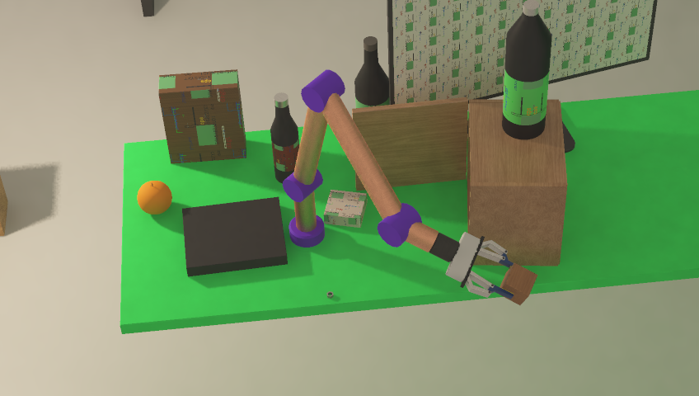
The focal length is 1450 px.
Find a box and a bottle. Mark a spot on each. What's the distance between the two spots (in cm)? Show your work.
Box: pixel (203, 116), depth ≈ 317.1 cm
Bottle: pixel (283, 139), depth ≈ 310.8 cm
Difference in the image plane ≈ 18.7 cm
Depth difference = 317.1 − 310.8 = 6.3 cm
Total distance = √(difference in the image plane² + depth difference²) = √(18.7² + 6.3²) = 19.7 cm
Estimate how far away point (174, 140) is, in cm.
321.6
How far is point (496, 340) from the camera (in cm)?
380.5
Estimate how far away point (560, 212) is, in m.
2.893
